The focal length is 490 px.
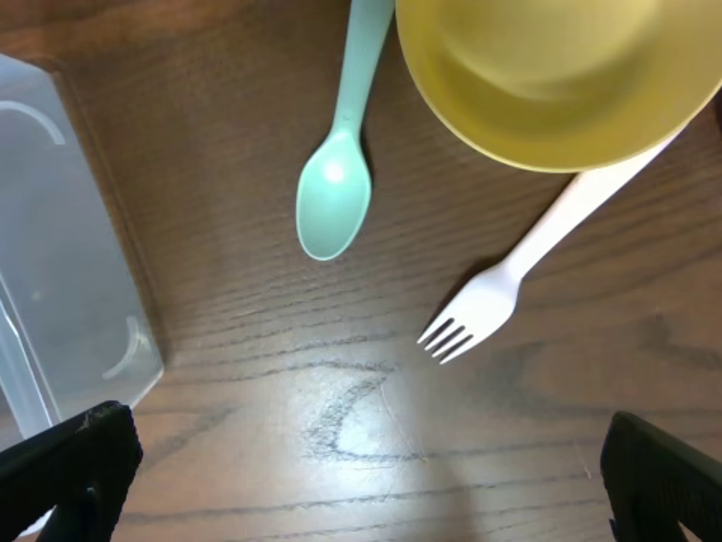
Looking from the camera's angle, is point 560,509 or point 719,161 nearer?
point 719,161

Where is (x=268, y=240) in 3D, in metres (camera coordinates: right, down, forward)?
(-0.045, -0.015, 0.236)

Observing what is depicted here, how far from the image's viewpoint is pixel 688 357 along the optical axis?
23.0cm

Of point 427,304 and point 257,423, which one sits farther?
point 257,423

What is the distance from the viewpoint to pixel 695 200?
21.5 centimetres

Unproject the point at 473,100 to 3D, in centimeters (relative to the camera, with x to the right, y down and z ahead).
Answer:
(4.8, -7.3, 20.7)

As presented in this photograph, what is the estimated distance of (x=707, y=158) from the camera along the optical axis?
210mm

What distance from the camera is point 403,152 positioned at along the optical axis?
0.22 metres

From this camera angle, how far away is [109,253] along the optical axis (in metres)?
0.24

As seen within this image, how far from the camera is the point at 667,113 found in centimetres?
17.4

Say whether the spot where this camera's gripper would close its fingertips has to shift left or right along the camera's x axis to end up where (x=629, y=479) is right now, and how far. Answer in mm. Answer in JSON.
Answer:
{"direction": "right", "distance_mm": 47}

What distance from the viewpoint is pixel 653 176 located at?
8.42 inches

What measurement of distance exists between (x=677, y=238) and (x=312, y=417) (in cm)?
19.5

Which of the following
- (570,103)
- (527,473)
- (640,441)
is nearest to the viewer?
(640,441)

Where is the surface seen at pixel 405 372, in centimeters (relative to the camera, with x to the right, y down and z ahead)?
(2.2, 5.1, 24.5)

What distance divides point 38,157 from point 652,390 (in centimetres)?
31.1

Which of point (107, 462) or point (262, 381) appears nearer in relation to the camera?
point (107, 462)

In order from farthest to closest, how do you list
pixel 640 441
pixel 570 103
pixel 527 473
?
1. pixel 527 473
2. pixel 570 103
3. pixel 640 441

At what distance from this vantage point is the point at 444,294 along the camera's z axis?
0.769ft

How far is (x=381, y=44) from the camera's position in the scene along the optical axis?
20.7 centimetres

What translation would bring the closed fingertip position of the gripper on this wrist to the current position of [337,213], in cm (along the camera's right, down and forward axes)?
(-1.1, -6.1, 12.8)

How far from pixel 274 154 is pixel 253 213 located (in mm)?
30

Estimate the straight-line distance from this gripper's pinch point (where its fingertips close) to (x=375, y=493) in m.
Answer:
0.19

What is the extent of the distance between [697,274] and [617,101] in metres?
0.09

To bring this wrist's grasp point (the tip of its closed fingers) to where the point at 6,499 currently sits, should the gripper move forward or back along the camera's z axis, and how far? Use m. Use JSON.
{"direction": "back", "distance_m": 0.030}

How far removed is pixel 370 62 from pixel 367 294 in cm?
10.5

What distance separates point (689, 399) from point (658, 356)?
0.093 feet
